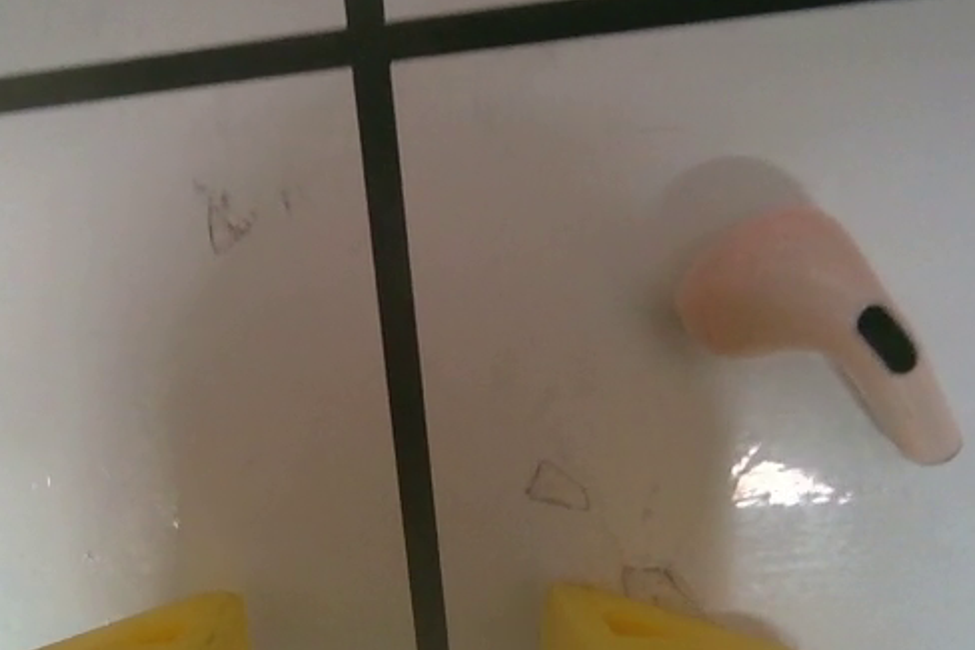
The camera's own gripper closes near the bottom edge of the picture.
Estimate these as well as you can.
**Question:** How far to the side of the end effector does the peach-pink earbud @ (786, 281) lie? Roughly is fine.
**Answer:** About 3 cm to the right.

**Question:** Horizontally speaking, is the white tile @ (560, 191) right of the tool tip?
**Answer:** Yes

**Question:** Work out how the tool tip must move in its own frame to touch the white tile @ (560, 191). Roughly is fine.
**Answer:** It's 2 cm to the right, 5 cm up and 1 cm forward in the gripper's frame.

